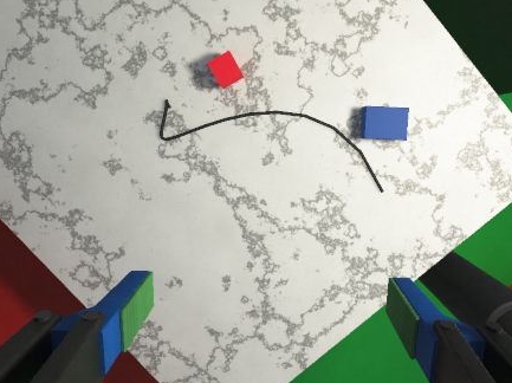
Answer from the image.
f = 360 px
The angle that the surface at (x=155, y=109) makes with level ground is 0 deg.
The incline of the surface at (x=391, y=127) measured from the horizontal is 0 deg.
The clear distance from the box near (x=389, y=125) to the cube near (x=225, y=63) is 15.9 cm.
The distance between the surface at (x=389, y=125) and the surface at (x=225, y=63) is 21.8 cm.
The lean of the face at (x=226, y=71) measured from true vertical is 89 deg.
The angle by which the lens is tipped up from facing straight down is 10 deg.
